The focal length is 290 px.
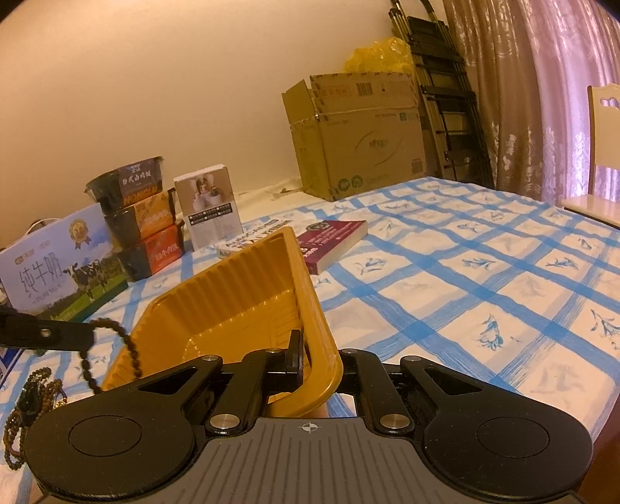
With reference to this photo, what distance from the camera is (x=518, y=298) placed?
0.280 m

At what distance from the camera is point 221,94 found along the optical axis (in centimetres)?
105.1

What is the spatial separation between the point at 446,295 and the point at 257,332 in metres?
0.222

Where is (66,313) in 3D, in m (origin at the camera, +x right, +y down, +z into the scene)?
(-0.455, 0.085, 0.393)

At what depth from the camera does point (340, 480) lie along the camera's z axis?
0.128ft

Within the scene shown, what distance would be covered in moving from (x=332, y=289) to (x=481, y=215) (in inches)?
15.95

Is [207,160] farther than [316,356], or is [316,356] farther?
[207,160]

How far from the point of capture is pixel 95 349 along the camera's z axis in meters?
0.337

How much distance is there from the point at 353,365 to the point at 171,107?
1295mm

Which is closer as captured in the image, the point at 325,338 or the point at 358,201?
the point at 325,338

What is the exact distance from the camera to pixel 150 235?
578 millimetres

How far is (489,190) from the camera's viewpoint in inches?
27.90

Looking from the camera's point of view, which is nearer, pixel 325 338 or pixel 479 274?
pixel 325 338

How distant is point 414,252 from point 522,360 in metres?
0.267

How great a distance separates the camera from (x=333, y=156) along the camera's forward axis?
0.808 metres

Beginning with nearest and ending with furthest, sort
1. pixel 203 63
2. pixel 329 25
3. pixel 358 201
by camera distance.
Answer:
1. pixel 358 201
2. pixel 203 63
3. pixel 329 25

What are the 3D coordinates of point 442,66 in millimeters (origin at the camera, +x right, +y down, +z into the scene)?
(756, -1147, 1234)

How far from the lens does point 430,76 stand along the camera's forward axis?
47.81 inches

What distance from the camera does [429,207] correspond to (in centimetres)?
64.0

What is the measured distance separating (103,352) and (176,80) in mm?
1153

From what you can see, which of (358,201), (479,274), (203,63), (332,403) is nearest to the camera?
(332,403)

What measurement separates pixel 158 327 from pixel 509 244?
520 mm

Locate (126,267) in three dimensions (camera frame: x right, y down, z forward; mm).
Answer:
(-403, 0, 545)
